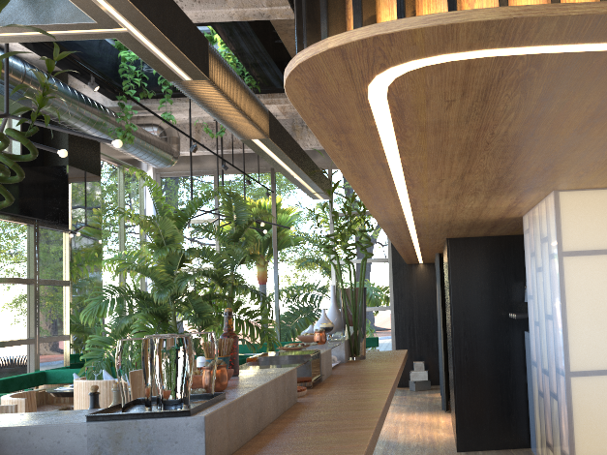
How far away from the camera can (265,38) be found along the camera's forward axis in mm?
8881

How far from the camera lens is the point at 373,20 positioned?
188cm

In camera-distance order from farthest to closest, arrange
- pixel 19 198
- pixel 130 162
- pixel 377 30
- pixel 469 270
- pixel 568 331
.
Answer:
pixel 130 162 → pixel 19 198 → pixel 469 270 → pixel 568 331 → pixel 377 30

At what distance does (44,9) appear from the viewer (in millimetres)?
2619

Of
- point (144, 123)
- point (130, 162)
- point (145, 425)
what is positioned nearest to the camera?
point (145, 425)

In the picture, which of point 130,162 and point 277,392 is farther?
point 130,162

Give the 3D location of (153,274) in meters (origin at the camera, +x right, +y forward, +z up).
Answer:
(-1.82, 11.16, -0.58)

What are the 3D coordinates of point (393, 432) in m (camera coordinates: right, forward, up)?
(1.00, 9.53, -2.27)

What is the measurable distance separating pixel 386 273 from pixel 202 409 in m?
12.2

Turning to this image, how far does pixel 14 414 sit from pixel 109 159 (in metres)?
11.1

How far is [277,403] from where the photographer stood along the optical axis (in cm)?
337

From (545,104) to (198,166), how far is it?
12891 millimetres

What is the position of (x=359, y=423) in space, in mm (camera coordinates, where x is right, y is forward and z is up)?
(200, 3044, -689)

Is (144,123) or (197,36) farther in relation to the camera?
(144,123)

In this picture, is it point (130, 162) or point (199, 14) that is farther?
point (130, 162)

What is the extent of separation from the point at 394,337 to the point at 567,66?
41.4 ft

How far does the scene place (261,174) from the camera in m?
15.0

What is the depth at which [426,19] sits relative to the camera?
5.65 feet

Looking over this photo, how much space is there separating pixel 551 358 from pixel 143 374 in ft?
10.5

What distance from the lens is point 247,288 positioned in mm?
11350

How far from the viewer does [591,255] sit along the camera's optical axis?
4.52 meters

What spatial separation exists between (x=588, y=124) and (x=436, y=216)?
10.3 ft

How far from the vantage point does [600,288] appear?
14.8 feet
